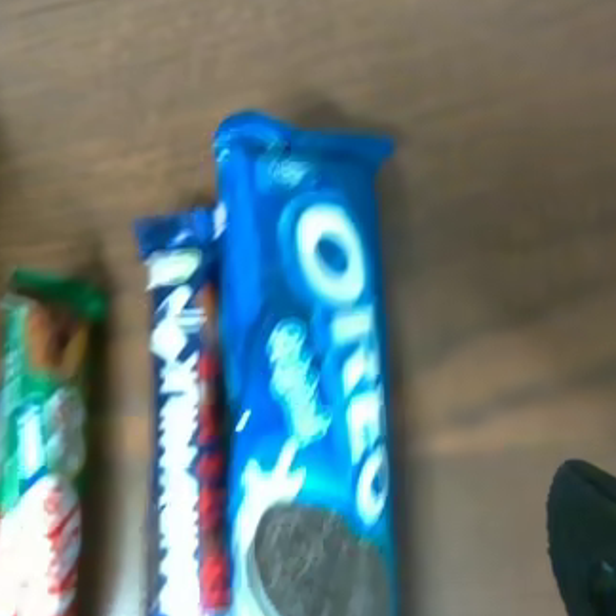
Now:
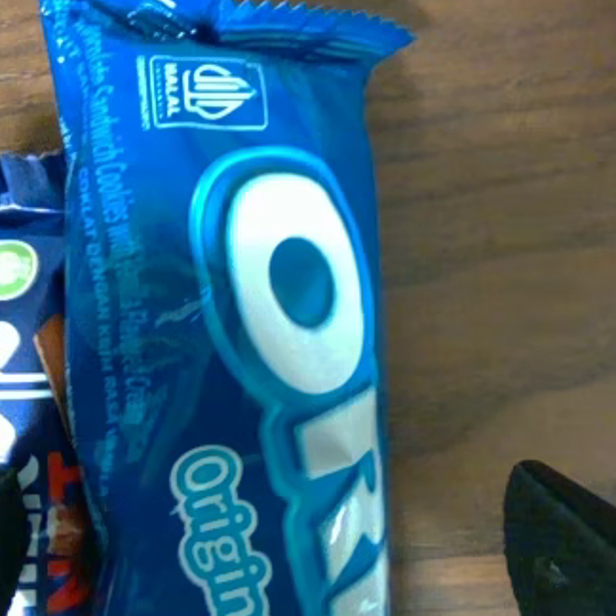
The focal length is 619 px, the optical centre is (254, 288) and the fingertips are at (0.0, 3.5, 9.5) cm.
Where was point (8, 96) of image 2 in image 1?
[185, 189]
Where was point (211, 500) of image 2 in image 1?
[291, 347]
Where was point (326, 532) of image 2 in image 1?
[346, 366]
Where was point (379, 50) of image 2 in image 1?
[377, 155]
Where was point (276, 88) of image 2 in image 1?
[319, 170]
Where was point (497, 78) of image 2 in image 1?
[444, 167]
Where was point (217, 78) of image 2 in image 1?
[291, 167]
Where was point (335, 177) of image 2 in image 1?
[349, 205]
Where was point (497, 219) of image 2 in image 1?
[449, 239]
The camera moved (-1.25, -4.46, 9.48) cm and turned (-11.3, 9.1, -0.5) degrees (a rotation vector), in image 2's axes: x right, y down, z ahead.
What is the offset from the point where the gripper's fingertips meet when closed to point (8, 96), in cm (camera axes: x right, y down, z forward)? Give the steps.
Match in image 1: (185, 189)
Lens distortion: small
Without the rotation = (185, 189) rotated by (11.3, -9.1, 0.5) degrees = (77, 51)
Parallax in x = 77 - 8 = 69 px
Pixels from centre = 77 - 254 = -177 px
Depth = (focal length * move right - pixels from centre * move ahead) / parallax = (619 * (-1.25) - (-177) * 9.48) / 69 = (-773.75 - (-1677.96)) / 69 = 904.21 / 69 = 13.1 cm
Right of the camera = (x - centre x) * depth / focal length = (8 - 254) * 13.1 / 619 = -5.2 cm
Down from the camera = (y - centre y) * depth / focal length = (96 - 288) * 13.1 / 619 = -4.1 cm
From the fingertips = (right, down, depth) - fingertips = (-5.2, -4.1, 13.1) - (0.0, 3.5, 9.5) = (-5.2, -7.6, 3.6) cm
Would closing now pinch that exact spot? no
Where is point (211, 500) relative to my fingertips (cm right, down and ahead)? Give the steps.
Match in image 1: (291, 347)
Lens distortion: small
Without the rotation = (291, 347) rotated by (11.3, -9.1, 0.5) degrees = (192, 224)
Parallax in y = 224 - 500 = -276 px
Pixels from centre = 224 - 288 = -64 px
Depth = (focal length * move down - pixels from centre * move ahead) / parallax = (619 * (-4.46) - (-64) * 9.48) / (-276) = (-2760.74 - (-606.72)) / (-276) = -2154.02 / (-276) = 7.8 cm
Right of the camera = (x - centre x) * depth / focal length = (211 - 254) * 7.8 / 619 = -0.5 cm
Down from the camera = (y - centre y) * depth / focal length = (500 - 288) * 7.8 / 619 = 2.7 cm
From the fingertips = (right, down, depth) - fingertips = (-0.5, 2.7, 7.8) - (0.0, 3.5, 9.5) = (-0.5, -0.8, -1.7) cm
Would closing now pinch that exact spot? maybe
